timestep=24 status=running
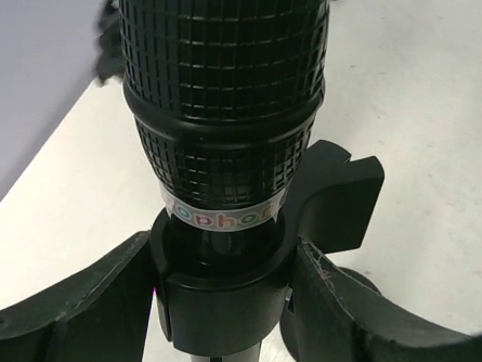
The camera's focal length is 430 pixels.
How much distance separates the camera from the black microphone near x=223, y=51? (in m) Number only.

0.083

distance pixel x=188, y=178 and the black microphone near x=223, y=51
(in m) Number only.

0.033

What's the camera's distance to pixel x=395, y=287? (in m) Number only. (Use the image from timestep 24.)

0.436

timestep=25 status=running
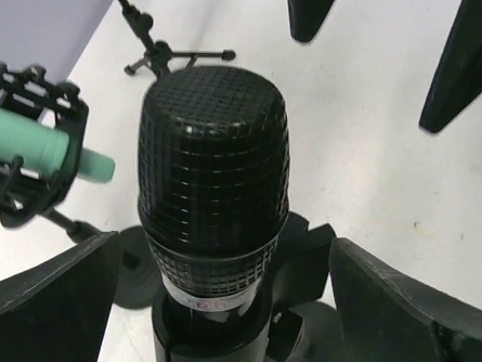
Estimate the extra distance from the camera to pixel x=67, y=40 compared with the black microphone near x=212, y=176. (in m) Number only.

0.624

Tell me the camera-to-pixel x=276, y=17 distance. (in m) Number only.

0.678

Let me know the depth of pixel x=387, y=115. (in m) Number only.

0.560

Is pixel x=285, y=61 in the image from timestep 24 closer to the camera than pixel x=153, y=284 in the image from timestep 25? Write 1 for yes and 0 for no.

1

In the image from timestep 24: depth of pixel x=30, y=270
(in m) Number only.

0.536

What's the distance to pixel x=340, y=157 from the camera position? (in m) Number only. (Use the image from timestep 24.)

0.175

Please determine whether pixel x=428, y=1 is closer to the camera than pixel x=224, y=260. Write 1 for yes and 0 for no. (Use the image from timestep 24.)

0

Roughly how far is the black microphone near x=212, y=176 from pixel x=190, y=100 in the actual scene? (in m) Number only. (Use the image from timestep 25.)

0.021

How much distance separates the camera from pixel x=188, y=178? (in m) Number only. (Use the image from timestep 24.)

0.103

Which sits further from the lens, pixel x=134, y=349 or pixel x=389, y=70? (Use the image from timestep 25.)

pixel x=389, y=70

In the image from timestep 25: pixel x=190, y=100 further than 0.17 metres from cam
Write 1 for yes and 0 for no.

0

